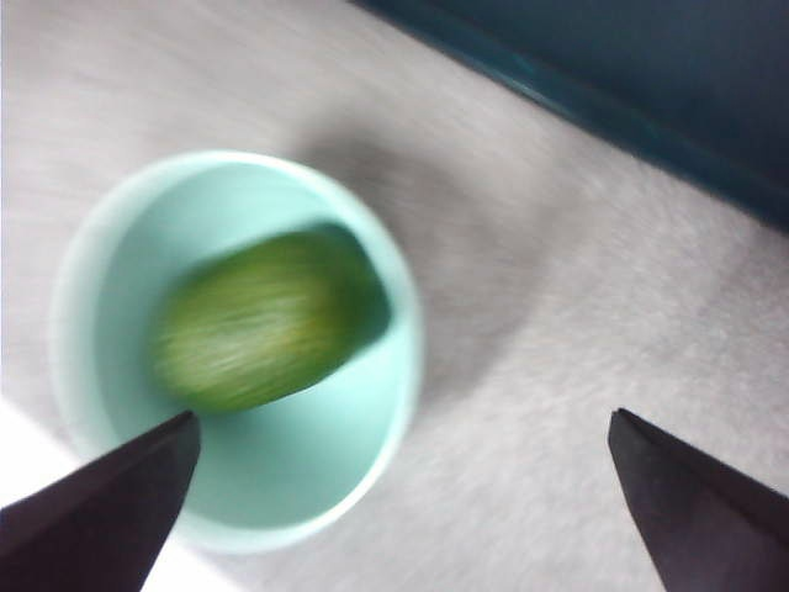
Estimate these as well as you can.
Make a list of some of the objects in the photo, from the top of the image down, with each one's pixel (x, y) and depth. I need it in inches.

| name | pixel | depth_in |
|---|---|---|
| green avocado | [264, 322] | 6.9 |
| light green bowl | [274, 475] | 7.8 |

